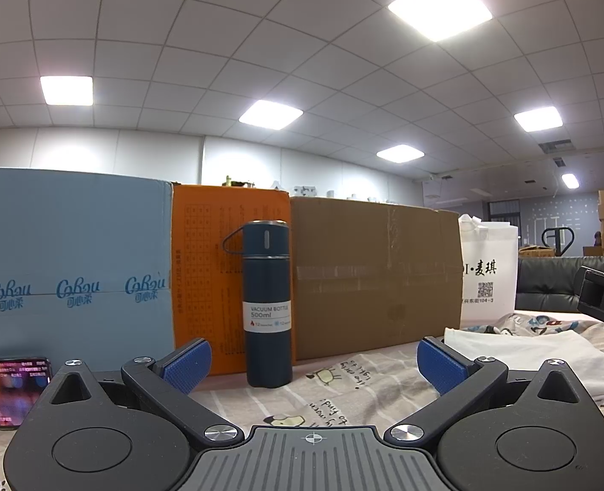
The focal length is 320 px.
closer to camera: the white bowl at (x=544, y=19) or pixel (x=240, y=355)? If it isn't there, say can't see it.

can't see it

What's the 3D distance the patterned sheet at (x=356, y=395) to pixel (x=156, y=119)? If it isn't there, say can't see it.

about 3.80m

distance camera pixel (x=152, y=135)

about 3.51m

